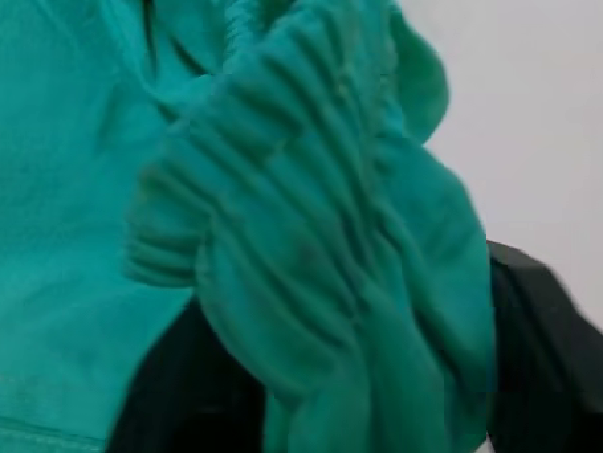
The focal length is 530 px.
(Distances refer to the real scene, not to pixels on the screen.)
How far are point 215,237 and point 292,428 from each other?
24mm

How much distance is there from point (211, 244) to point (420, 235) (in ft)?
0.091

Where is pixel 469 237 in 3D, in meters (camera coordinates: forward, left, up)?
(0.072, -0.023, -0.002)

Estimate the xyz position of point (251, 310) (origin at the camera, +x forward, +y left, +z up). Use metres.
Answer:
(0.061, 0.006, -0.010)

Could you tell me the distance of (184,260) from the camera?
0.067 metres

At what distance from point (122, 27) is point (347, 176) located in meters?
0.094

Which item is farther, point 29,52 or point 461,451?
point 29,52

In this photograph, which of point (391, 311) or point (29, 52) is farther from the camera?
point (29, 52)

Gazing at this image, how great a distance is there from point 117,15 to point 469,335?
115 mm

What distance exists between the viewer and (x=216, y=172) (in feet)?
0.202

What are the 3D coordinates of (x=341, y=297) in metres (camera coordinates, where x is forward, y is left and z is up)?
(0.063, -0.005, -0.008)

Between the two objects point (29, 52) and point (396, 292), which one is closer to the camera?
point (396, 292)

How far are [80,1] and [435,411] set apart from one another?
131 millimetres

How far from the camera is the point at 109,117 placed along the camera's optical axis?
126 mm

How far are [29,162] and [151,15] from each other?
4.7cm

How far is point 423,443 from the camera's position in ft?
0.207

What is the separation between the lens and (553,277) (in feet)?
0.232

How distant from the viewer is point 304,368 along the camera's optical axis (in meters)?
0.062

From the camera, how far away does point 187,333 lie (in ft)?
0.210

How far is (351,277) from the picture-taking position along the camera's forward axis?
0.210ft

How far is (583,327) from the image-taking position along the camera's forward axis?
65 mm
